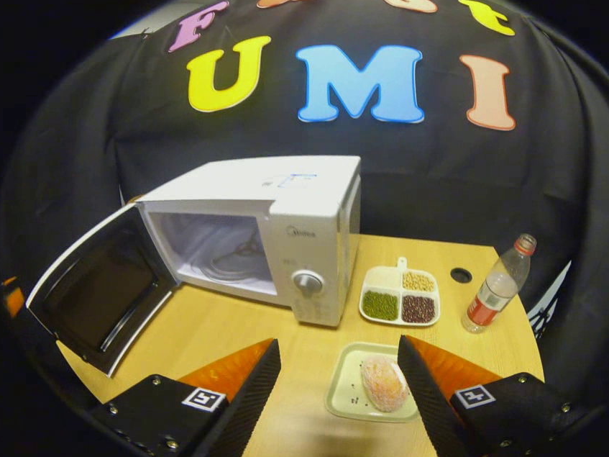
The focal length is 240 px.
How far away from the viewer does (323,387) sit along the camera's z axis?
0.263 m

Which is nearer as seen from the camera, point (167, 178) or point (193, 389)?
point (193, 389)

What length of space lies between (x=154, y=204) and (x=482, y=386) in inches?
18.73

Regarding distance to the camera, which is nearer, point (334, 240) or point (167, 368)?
point (334, 240)

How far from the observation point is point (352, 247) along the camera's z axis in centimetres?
41.9

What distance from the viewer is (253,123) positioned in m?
0.610

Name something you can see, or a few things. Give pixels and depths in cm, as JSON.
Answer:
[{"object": "plastic bottle", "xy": [498, 283], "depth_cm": 22.7}, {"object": "wooden worktop", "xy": [214, 334], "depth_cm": 36.9}, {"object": "white microwave oven", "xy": [279, 226], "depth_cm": 26.3}, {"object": "bread roll", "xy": [383, 384], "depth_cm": 23.8}, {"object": "small pale tray", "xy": [344, 384], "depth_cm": 26.4}]

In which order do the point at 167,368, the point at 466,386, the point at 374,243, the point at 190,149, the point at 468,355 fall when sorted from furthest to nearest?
1. the point at 190,149
2. the point at 374,243
3. the point at 167,368
4. the point at 468,355
5. the point at 466,386

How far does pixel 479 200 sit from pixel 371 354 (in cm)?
56.8

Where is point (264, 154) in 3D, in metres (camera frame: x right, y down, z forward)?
(-0.127, -0.253, 0.656)

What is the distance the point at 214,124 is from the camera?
2.066ft

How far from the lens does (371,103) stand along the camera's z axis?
1.671 ft

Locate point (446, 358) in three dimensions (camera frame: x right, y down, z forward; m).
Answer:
(0.075, 0.080, 0.087)

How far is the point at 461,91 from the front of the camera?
1.318ft

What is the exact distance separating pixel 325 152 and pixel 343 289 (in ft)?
1.447

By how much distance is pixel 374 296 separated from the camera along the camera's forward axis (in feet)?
1.343

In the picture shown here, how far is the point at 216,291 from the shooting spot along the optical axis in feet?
1.545
